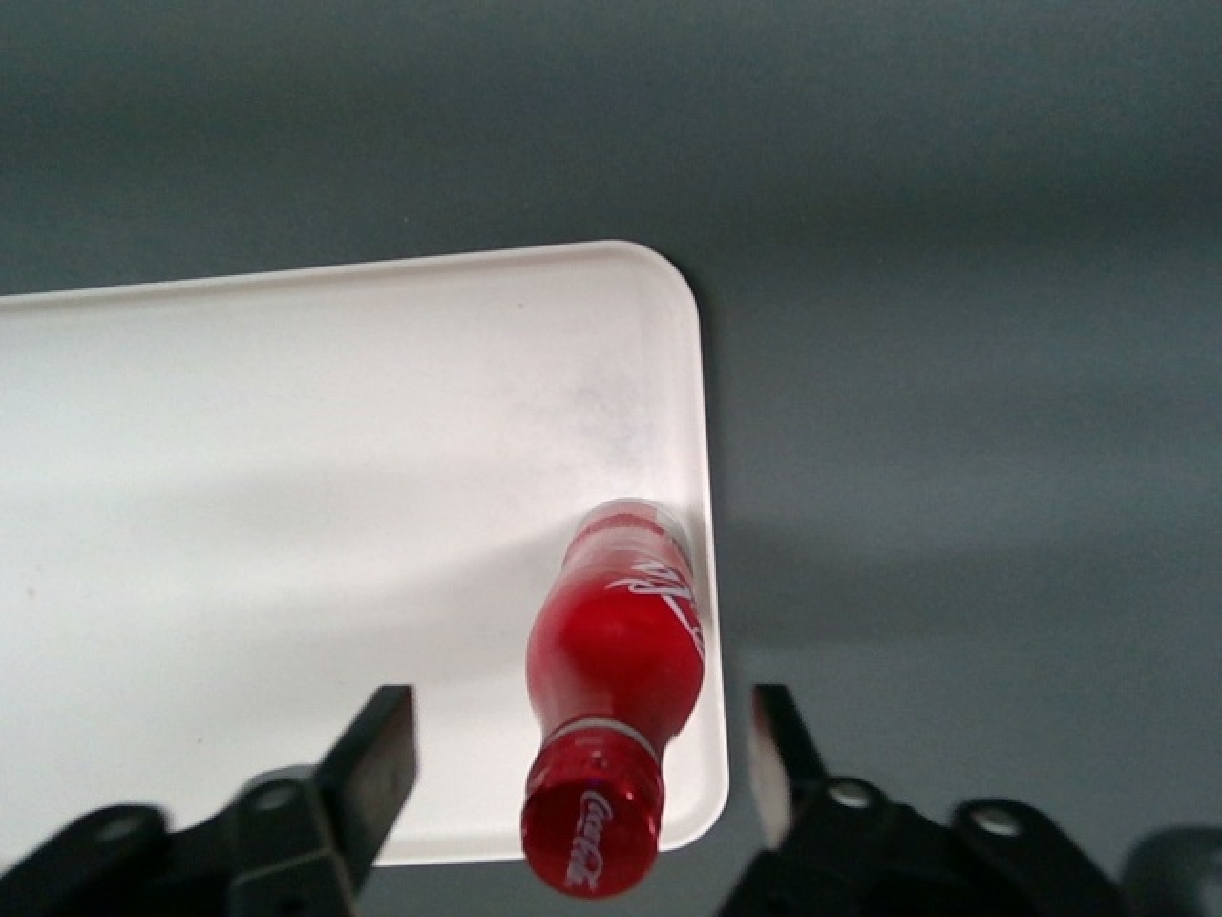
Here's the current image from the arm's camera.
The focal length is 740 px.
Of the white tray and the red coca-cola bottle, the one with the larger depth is the white tray.
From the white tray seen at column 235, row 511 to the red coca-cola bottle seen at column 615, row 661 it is 0.217 metres.
